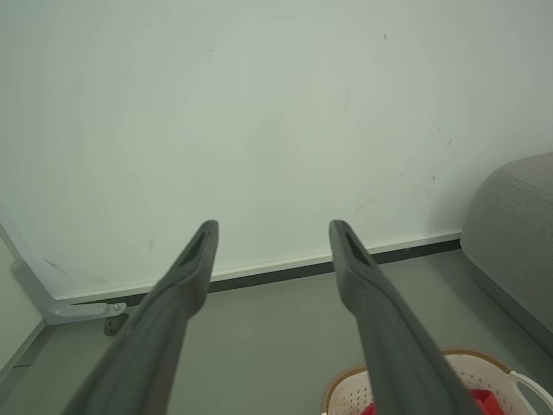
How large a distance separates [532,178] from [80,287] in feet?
3.473

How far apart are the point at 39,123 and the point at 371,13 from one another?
0.705 meters

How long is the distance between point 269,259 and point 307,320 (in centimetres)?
18.6

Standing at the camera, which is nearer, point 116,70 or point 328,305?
point 116,70

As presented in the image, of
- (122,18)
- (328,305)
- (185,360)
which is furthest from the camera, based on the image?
(328,305)

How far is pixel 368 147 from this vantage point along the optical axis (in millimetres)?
661

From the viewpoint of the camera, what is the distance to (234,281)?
76.6 cm

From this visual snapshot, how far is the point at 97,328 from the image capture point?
0.685 metres

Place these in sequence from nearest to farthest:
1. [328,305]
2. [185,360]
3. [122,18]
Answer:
[122,18] → [185,360] → [328,305]

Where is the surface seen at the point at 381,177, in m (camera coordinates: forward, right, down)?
(0.696, 0.259, -0.074)

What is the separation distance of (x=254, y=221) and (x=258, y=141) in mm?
197

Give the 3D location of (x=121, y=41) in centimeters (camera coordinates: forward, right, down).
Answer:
(51.6, -29.2, -31.3)

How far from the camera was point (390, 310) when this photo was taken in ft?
0.241

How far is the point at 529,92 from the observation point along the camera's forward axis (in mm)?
651

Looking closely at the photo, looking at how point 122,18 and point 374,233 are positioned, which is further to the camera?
point 374,233

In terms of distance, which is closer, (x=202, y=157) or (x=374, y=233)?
(x=202, y=157)

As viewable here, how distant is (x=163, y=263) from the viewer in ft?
2.348

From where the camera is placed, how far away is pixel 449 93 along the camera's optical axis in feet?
2.072

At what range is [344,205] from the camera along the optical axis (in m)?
0.714

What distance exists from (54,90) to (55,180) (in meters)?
0.190

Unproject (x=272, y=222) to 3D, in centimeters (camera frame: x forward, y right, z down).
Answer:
(71.0, -1.2, 3.8)

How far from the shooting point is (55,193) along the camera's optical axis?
1.999 ft

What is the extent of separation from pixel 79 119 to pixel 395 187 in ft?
2.411
